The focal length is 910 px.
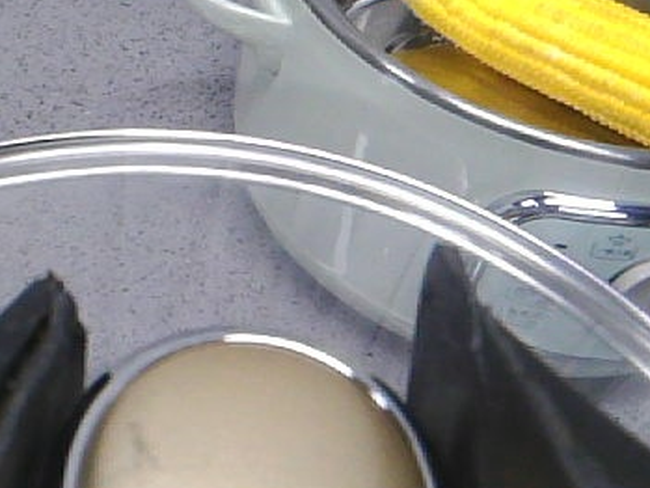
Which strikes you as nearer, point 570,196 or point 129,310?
point 570,196

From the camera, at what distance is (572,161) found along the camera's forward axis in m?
0.274

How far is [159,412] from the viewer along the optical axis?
0.330 ft

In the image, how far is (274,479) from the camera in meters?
0.097

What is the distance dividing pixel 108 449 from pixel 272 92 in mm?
253

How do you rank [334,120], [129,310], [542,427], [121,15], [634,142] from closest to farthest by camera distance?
[542,427]
[334,120]
[129,310]
[634,142]
[121,15]

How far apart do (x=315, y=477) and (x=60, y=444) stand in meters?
0.028

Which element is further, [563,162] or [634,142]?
[634,142]

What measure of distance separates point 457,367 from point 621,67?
0.974ft

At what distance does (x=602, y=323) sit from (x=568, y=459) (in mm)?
105

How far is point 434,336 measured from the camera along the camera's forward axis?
12.2 cm

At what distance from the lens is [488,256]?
0.634ft

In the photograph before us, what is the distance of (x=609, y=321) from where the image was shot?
0.605ft

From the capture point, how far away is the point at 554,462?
3.42 inches

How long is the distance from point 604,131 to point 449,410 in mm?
314

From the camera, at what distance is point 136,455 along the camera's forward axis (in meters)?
0.097

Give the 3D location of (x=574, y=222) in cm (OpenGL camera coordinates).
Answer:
(7.6, 0.7, -28.5)

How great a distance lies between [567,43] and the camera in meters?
0.384

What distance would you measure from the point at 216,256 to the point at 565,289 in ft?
0.725

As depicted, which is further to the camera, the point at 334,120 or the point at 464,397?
the point at 334,120

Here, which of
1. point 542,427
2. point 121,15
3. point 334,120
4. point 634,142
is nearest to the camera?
point 542,427

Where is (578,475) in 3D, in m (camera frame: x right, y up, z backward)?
(0.022, -0.020, -0.083)

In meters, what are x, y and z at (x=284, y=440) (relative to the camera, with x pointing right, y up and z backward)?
(-0.004, -0.021, -0.101)
